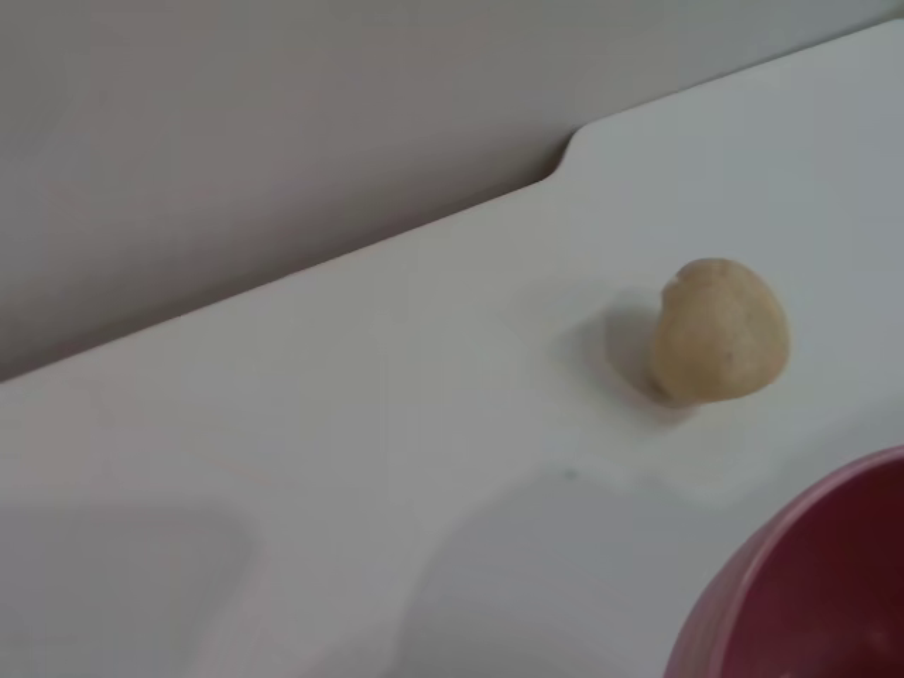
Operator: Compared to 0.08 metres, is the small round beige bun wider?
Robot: No
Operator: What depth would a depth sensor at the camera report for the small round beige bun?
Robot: 0.346 metres
